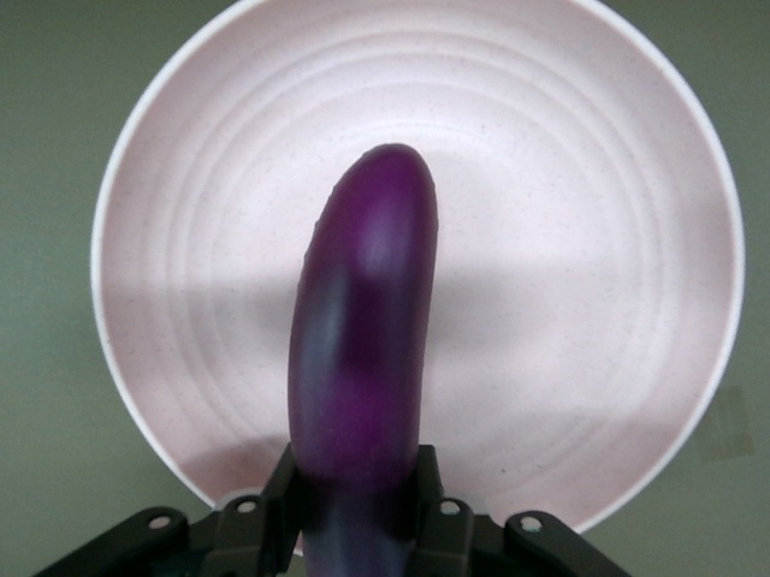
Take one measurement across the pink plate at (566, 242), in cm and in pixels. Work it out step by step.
Actual size ≈ 21.0 cm
Opposite edges: (92, 230), (743, 277)
Apparent size = √((743 − 92)² + (277 − 230)²) = 653 px
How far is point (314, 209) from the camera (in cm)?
17.7
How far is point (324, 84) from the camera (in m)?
0.169
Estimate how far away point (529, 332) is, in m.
0.180
